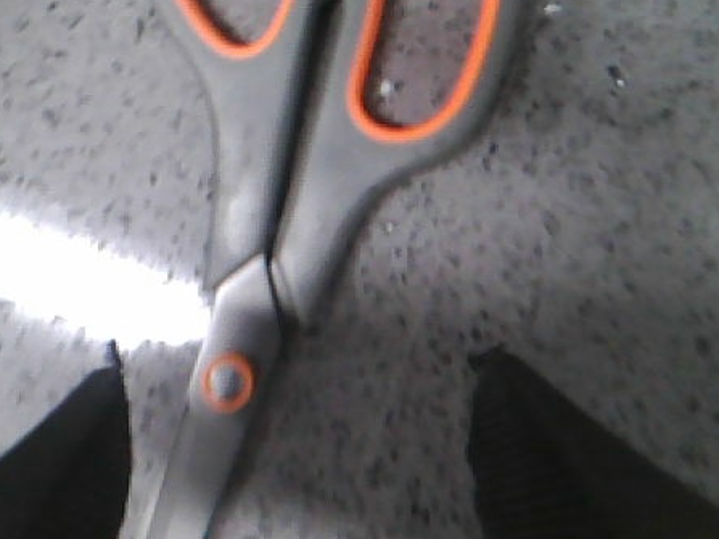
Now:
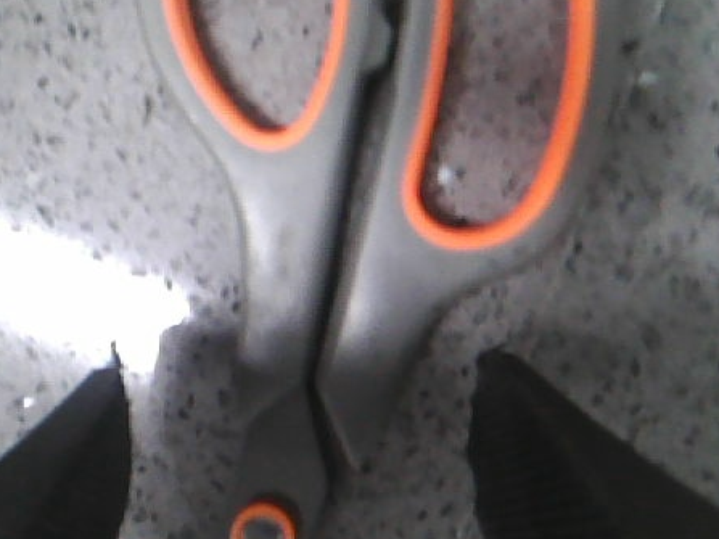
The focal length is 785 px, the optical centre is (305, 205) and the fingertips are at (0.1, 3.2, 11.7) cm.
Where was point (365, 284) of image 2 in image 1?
[314, 170]
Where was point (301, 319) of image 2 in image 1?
[262, 200]
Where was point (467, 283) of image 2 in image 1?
[398, 170]
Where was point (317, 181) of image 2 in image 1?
[277, 86]
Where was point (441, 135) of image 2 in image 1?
[383, 54]
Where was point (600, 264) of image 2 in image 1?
[510, 162]
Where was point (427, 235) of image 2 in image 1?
[365, 129]
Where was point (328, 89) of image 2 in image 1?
[288, 9]
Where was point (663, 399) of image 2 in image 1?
[561, 274]
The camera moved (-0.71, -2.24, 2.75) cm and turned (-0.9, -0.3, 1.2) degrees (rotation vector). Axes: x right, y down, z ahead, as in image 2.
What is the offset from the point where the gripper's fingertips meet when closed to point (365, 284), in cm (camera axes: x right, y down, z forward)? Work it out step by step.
Match in image 1: (314, 170)
Lens distortion: small
Corrected for the turn = (314, 170) rotated by (0.9, 0.3, -1.2) degrees = (317, 157)
Parallax in y = 157 - 284 = -127 px
Pixels from centre = 157 - 205 = -48 px
Depth = (focal length * move down - pixels from centre * move ahead) / parallax = (785 * (-2.24) - (-48) * 2.75) / (-127) = (-1758.4 - (-132)) / (-127) = -1626.4 / (-127) = 12.8 cm
Right of the camera = (x - centre x) * depth / focal length = (365 - 305) * 12.8 / 785 = 1.0 cm
Down from the camera = (y - centre y) * depth / focal length = (284 - 205) * 12.8 / 785 = 1.3 cm
Offset = (right, down, depth) - fingertips = (1.0, 1.3, 12.8) - (0.1, 3.2, 11.7) = (0.9, -1.9, 1.1) cm
Between the fingers? no
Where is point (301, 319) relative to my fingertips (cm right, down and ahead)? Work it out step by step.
Match in image 1: (262, 200)
Lens distortion: small
Corrected for the turn = (262, 200) rotated by (0.9, 0.3, -1.2) degrees = (266, 189)
Parallax in y = 189 - 319 = -130 px
Pixels from centre = 189 - 205 = -16 px
Depth = (focal length * move down - pixels from centre * move ahead) / parallax = (785 * (-2.24) - (-16) * 2.75) / (-130) = (-1758.4 - (-44)) / (-130) = -1714.4 / (-130) = 13.2 cm
Right of the camera = (x - centre x) * depth / focal length = (301 - 305) * 13.2 / 785 = -0.1 cm
Down from the camera = (y - centre y) * depth / focal length = (319 - 205) * 13.2 / 785 = 1.9 cm
Offset = (right, down, depth) - fingertips = (-0.1, 1.9, 13.2) - (0.1, 3.2, 11.7) = (-0.2, -1.3, 1.5) cm
Between the fingers? no
